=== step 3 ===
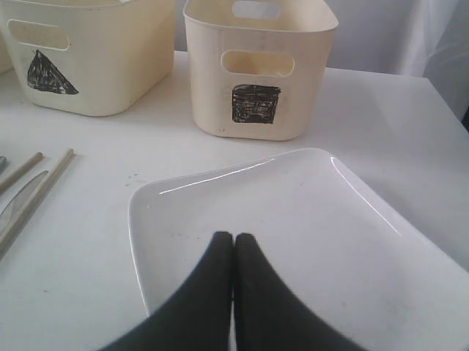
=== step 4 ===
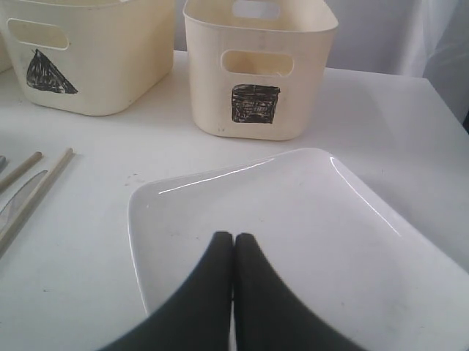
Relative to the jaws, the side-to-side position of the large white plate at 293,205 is 2.6 inches right.
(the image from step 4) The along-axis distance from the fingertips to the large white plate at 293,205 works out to 9.1 inches.
